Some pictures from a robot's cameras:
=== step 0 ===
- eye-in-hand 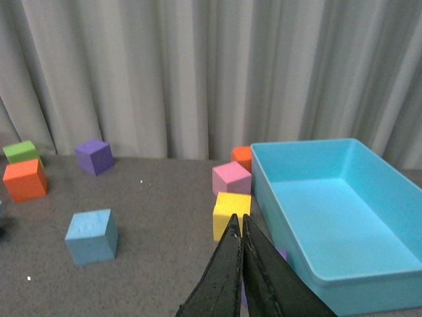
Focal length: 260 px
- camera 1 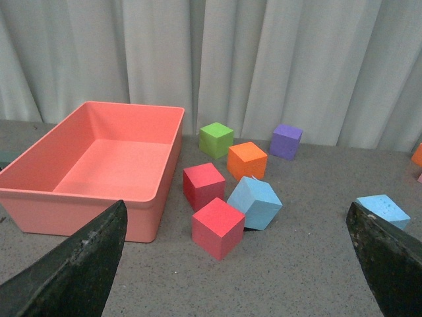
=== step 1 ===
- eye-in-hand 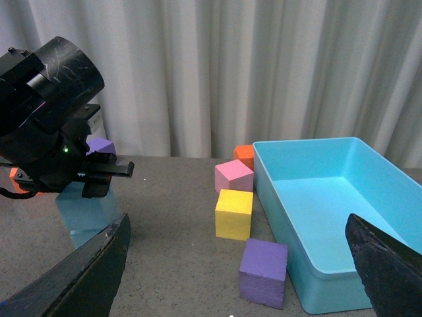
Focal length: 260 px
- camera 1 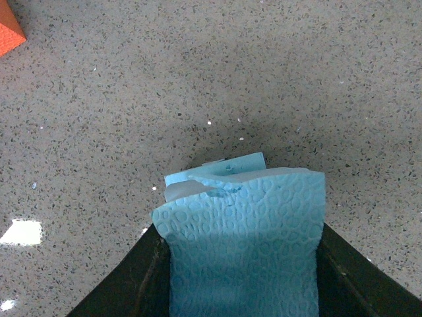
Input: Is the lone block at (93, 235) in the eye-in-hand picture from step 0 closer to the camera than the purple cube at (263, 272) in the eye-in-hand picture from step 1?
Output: No
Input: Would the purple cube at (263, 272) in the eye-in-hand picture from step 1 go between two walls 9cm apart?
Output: Yes
